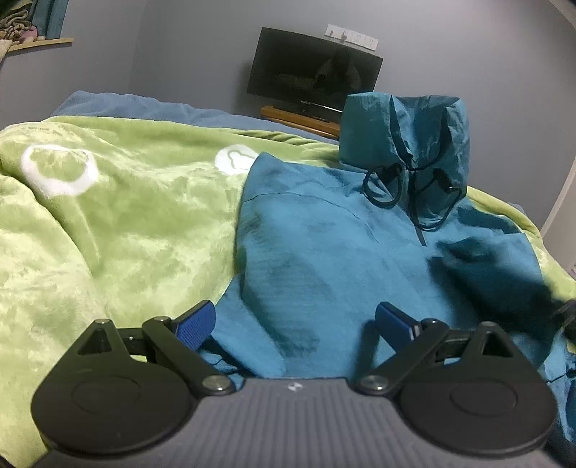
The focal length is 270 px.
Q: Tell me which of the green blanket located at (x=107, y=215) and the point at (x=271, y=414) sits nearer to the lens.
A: Looking at the green blanket located at (x=107, y=215) and the point at (x=271, y=414), what sits nearer the lens is the point at (x=271, y=414).
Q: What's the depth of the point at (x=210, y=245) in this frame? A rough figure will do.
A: The estimated depth of the point at (x=210, y=245) from the camera is 29 cm.
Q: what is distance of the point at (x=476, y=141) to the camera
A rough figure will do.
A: Relative to the camera, the point at (x=476, y=141) sits at a depth of 160 cm.
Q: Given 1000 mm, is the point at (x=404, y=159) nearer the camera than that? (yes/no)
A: yes
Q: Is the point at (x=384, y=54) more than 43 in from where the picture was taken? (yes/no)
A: yes
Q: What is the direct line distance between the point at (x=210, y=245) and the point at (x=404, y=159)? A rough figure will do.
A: The distance from the point at (x=210, y=245) to the point at (x=404, y=159) is 39 cm.
